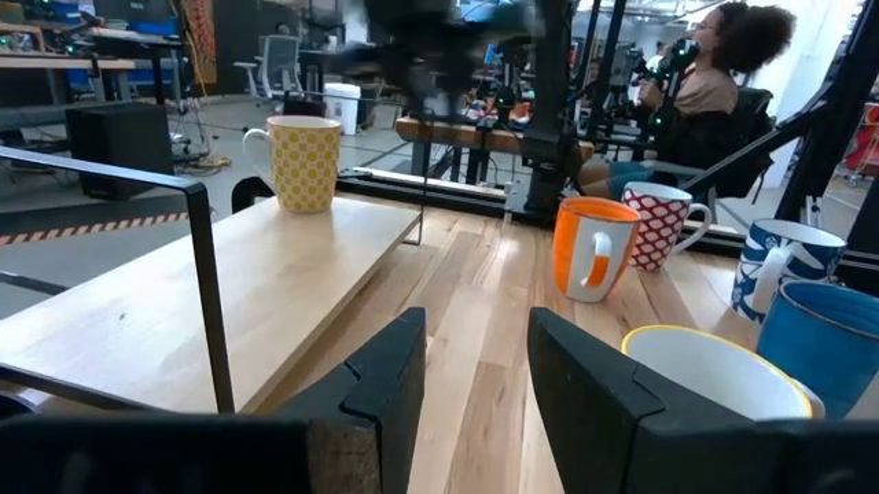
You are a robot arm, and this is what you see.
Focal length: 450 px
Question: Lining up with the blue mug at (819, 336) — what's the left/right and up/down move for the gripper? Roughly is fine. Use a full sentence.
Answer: 0.25 m to the right and 0.10 m down should do it.

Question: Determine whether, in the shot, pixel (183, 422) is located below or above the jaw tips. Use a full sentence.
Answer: In the shot, pixel (183, 422) is below the jaw tips.

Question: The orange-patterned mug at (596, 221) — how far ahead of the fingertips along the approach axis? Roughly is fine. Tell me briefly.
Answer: 0.34 m or so.

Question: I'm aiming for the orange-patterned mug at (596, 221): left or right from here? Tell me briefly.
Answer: Hmm, right.

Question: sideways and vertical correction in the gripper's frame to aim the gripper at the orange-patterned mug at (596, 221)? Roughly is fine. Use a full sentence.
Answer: Move the gripper 0.15 m to the right and 0.07 m down.

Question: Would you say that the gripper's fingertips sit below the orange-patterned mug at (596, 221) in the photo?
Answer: Yes.

